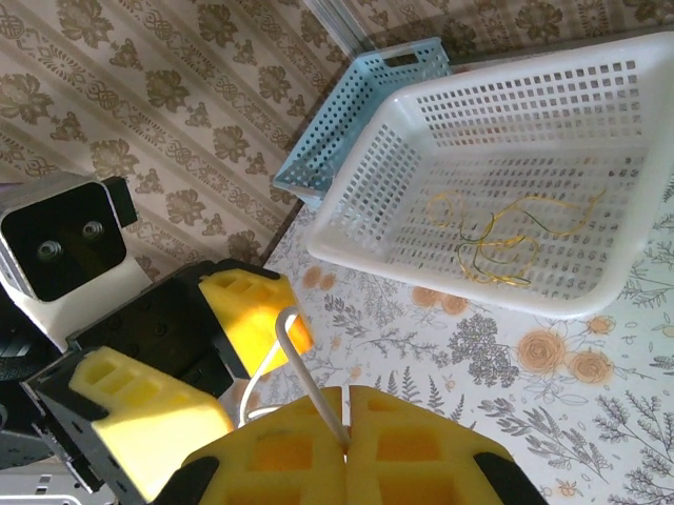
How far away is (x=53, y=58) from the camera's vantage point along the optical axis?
57.0 centimetres

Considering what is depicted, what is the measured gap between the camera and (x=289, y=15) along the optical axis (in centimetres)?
74.9

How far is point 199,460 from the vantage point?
0.063 metres

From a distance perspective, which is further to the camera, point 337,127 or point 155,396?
point 337,127

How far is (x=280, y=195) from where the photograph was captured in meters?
0.826

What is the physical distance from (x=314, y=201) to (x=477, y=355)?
14.31 inches

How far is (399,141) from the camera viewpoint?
1.900ft

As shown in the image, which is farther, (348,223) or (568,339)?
(348,223)

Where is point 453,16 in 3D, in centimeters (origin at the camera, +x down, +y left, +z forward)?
(-38.0, -18.3, 65.6)

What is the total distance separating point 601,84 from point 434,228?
23.0 cm

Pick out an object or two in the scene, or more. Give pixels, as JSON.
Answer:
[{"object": "cable", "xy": [313, 386]}]

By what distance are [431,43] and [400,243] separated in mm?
312

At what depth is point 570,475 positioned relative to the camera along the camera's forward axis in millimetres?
314

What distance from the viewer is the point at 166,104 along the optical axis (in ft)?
2.192

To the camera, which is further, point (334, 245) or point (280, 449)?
point (334, 245)

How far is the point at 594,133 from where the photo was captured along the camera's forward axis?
0.427 m

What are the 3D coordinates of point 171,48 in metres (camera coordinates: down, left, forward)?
(-0.326, 0.271, 0.652)

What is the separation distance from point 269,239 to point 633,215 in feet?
2.147
